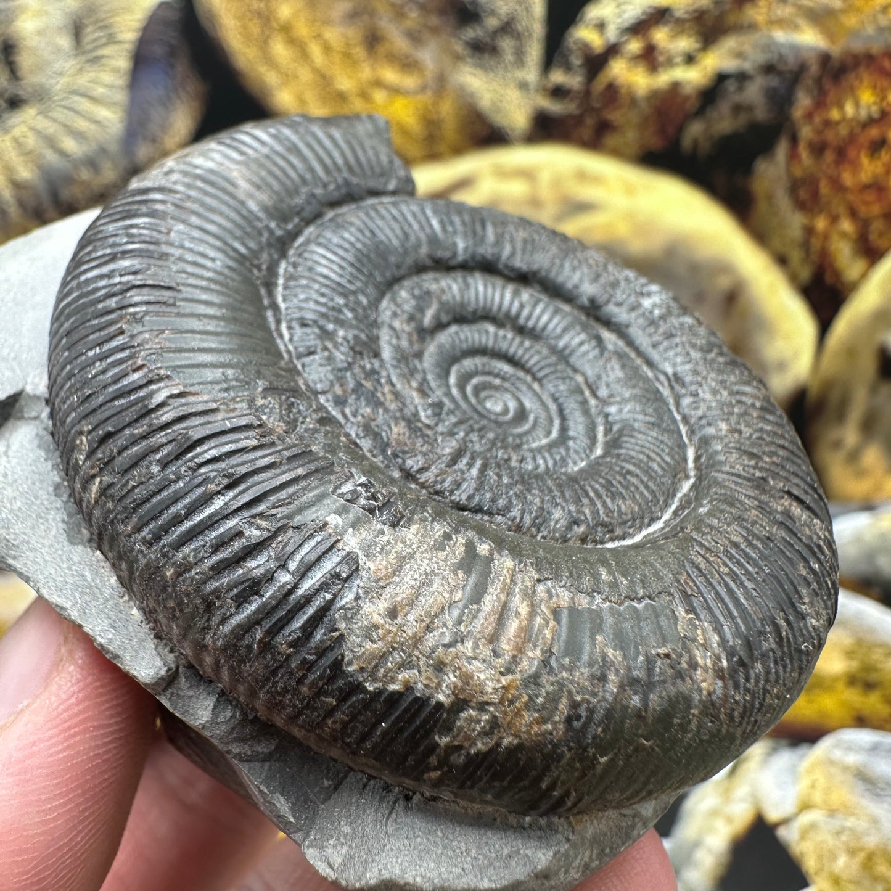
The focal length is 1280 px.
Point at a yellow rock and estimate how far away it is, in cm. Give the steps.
Position in the image: (652, 243)
Endpoints: (420, 165), (815, 336)
Size in the image = √((815 - 420)² + (336 - 165)²) = 430 px
Physical size ≈ 6.9 cm
Distance from the camera = focal length × physical size / size in the image = 1280 × 6.9 / 430 = 20.5 cm
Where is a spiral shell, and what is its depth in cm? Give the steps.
Position in the image: (435, 476)
Endpoints: (76, 251), (788, 700)
Size in the image = √((788 - 76)² + (700 - 251)²) = 842 px
Physical size ≈ 7.8 cm
Distance from the camera = focal length × physical size / size in the image = 1280 × 7.8 / 842 = 11.9 cm
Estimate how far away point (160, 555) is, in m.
0.115
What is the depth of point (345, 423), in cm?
12.2
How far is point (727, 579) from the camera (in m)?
0.119
